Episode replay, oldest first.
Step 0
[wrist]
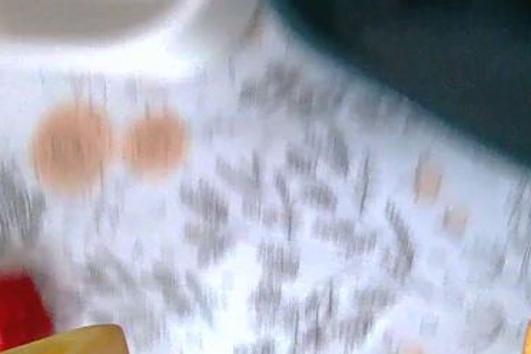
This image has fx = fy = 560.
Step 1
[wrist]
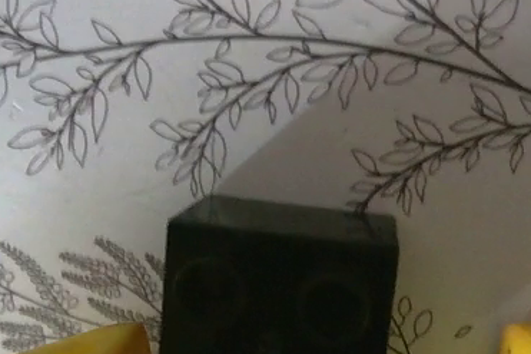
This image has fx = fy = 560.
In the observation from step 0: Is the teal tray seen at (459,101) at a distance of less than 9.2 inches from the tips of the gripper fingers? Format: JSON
{"value": true}
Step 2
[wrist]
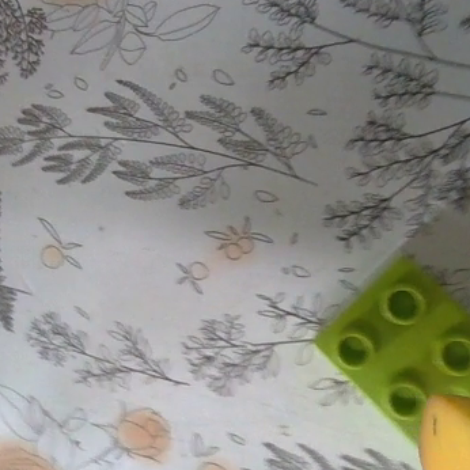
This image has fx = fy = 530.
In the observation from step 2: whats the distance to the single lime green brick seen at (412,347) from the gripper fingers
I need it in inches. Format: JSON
{"value_in": 3}
